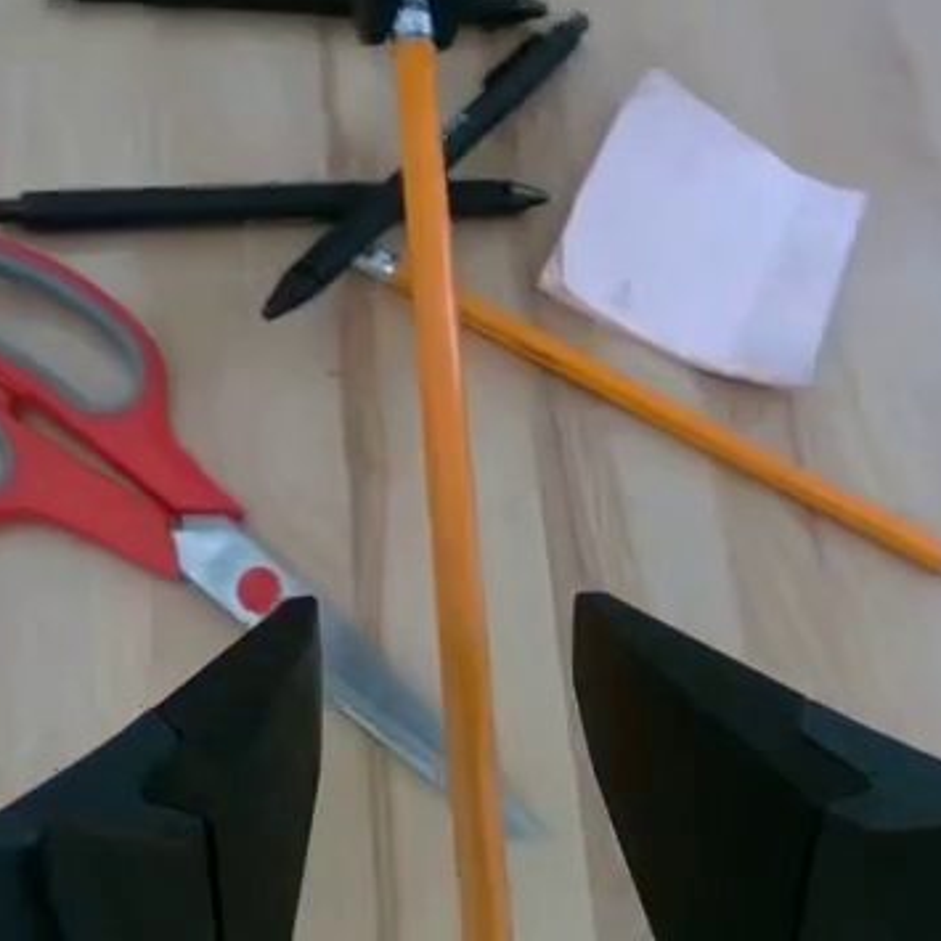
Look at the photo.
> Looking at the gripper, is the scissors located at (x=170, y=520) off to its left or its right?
Left, I think.
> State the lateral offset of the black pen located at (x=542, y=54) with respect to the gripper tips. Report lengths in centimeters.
About 4.0 cm right.
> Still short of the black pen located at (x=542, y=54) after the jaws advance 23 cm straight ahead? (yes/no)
no
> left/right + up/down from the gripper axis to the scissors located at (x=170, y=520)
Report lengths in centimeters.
Move 5.3 cm left and 2.0 cm down.
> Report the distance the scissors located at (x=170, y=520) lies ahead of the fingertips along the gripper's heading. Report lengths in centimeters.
That'd be 8.0 cm.
